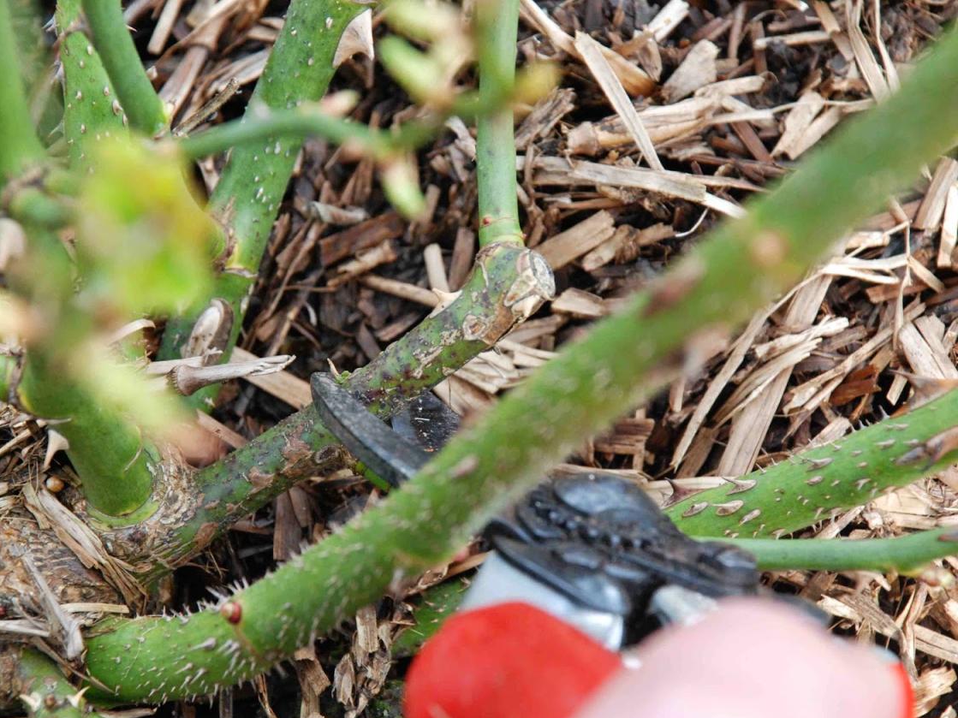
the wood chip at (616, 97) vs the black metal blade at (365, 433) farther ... wood chip
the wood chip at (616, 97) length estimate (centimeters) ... 6
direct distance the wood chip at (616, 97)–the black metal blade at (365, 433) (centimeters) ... 21
